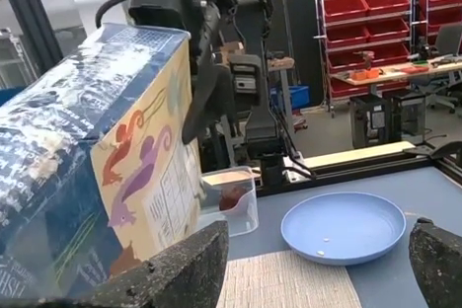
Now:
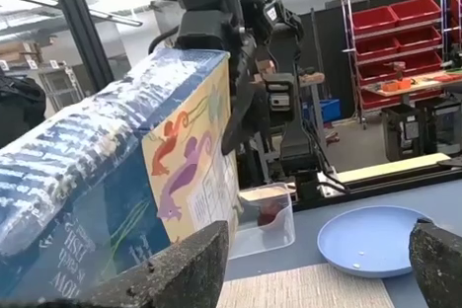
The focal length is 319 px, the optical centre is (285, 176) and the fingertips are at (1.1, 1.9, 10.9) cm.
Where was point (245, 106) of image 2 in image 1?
[208, 89]
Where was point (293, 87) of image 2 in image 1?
[260, 69]
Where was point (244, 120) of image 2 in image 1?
[207, 104]
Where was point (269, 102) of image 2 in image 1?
[233, 84]
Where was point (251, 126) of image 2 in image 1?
[214, 110]
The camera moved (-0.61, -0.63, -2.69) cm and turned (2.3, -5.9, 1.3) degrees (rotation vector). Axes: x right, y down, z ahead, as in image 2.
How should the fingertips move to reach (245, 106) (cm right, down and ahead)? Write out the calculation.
In image 1: (208, 89)
Lens distortion: small
Corrected for the turn = (208, 89) rotated by (-2.3, 5.9, -1.3) degrees = (241, 106)
Shift in x = 241 - 245 = -4 px, too small to triangulate
Depth ~ 31.8 cm
Right of the camera = (x - centre x) * depth / focal length = (245 - 285) * 31.8 / 319 = -4.0 cm
Down from the camera = (y - centre y) * depth / focal length = (106 - 176) * 31.8 / 319 = -7.0 cm
From the fingertips = (right, down, depth) - fingertips = (-4.0, -7.0, 31.8) - (1.1, 1.9, 10.9) = (-5.1, -8.9, 20.9) cm
Between the fingers? no
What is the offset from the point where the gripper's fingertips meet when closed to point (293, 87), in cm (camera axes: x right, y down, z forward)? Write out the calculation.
In image 1: (260, 69)
Lens distortion: small
Corrected for the turn = (260, 69) rotated by (-2.3, 5.9, -1.3) degrees = (291, 84)
Shift in y = 84 - 87 = -3 px, too small to triangulate
Depth ~ 33.6 cm
Right of the camera = (x - centre x) * depth / focal length = (293 - 285) * 33.6 / 319 = 0.8 cm
Down from the camera = (y - centre y) * depth / focal length = (87 - 176) * 33.6 / 319 = -9.4 cm
From the fingertips = (right, down, depth) - fingertips = (0.8, -9.4, 33.6) - (1.1, 1.9, 10.9) = (-0.3, -11.3, 22.7) cm
Between the fingers? no
